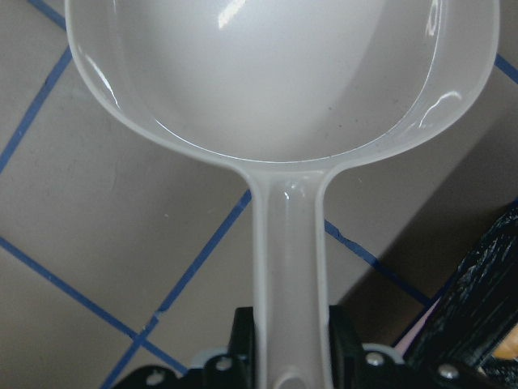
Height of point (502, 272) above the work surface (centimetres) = 6.2
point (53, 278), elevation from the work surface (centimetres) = 0.0
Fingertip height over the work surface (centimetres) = 24.9
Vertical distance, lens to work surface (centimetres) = 39.9
